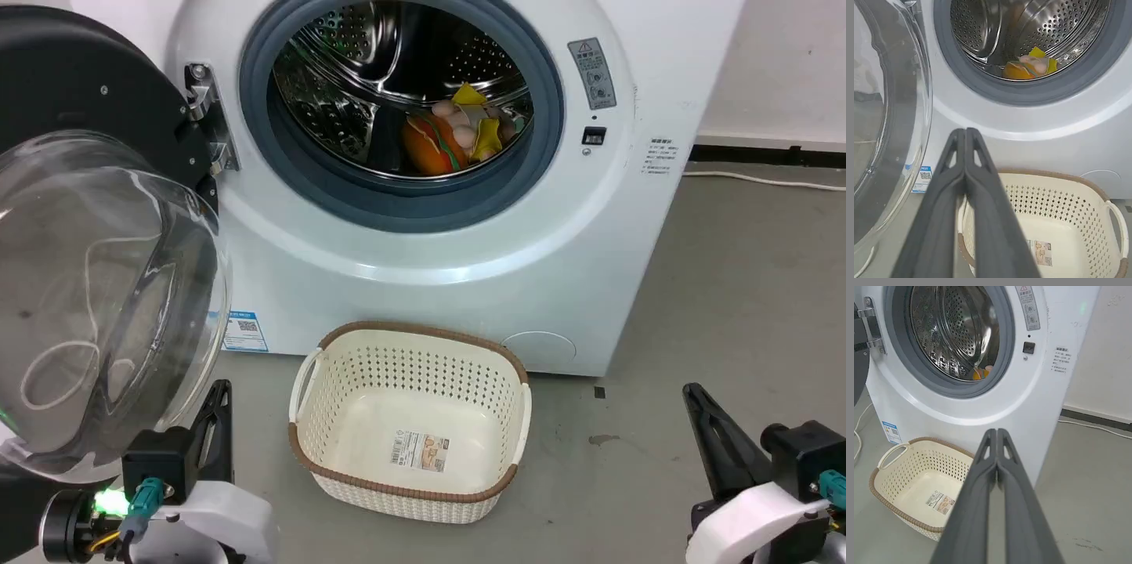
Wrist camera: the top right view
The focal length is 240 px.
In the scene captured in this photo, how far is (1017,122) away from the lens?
539mm

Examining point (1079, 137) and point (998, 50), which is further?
point (998, 50)

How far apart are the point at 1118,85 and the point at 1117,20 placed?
0.401 feet

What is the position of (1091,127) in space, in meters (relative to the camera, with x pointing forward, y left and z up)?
(0.524, -0.203, 0.025)

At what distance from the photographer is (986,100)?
1.659 ft

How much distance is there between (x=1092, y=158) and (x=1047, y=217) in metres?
0.193

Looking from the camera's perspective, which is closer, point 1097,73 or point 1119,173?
point 1097,73

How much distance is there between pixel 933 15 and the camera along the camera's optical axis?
39.4cm

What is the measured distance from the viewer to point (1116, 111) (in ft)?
1.646

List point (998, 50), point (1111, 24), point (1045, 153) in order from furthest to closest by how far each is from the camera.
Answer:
point (998, 50) → point (1045, 153) → point (1111, 24)

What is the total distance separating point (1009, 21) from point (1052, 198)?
548 mm

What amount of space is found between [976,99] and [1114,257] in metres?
0.389

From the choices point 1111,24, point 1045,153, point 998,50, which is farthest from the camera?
point 998,50

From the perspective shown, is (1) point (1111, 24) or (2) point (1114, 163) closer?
(1) point (1111, 24)

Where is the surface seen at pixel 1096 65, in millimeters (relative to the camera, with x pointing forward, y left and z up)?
(454, -190, 134)

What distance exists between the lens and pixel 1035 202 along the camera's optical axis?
0.641m

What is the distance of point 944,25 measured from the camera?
1.319 feet

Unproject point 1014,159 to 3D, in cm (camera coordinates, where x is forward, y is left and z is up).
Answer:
(58.9, -5.0, -4.8)

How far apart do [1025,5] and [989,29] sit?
132mm

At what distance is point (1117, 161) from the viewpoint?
59.0cm

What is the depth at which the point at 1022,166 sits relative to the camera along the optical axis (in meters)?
0.603

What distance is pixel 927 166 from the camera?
0.600 metres

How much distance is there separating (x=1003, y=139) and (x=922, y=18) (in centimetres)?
29.8
